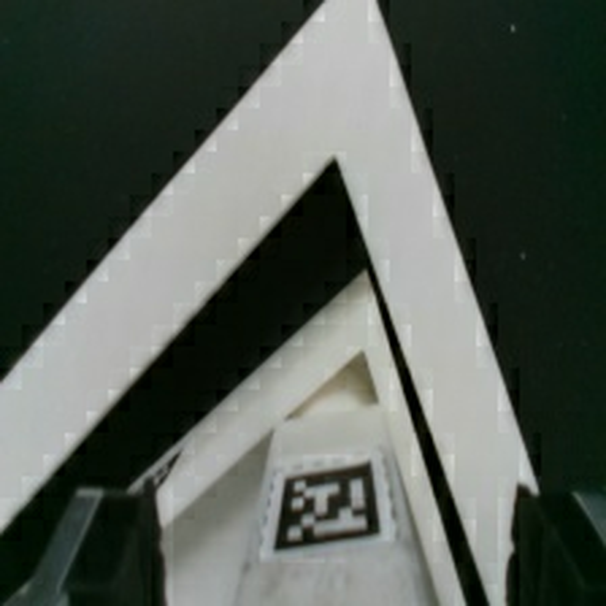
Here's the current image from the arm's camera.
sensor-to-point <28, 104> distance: 15.0 centimeters
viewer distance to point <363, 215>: 11.6 centimeters
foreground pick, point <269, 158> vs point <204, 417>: point <269, 158>
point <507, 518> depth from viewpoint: 12.0 centimeters
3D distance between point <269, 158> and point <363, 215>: 2.7 centimeters
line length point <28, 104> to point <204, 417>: 8.7 centimeters
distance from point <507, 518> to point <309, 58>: 9.0 centimeters
